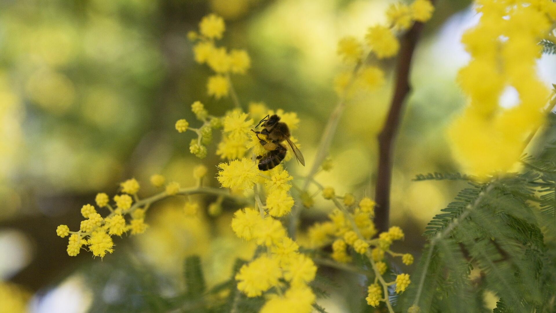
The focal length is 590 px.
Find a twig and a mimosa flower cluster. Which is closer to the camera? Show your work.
Twig: pixel (393, 127), depth ≈ 16.8 cm
Mimosa flower cluster: pixel (122, 214), depth ≈ 13.5 cm
Comparison: 13.5 < 16.8
Answer: mimosa flower cluster
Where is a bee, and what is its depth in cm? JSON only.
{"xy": [275, 142], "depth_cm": 13.5}
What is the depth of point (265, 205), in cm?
12.0
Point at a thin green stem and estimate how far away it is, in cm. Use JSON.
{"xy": [325, 145], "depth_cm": 15.8}
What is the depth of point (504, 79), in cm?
10.3
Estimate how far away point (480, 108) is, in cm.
10.4
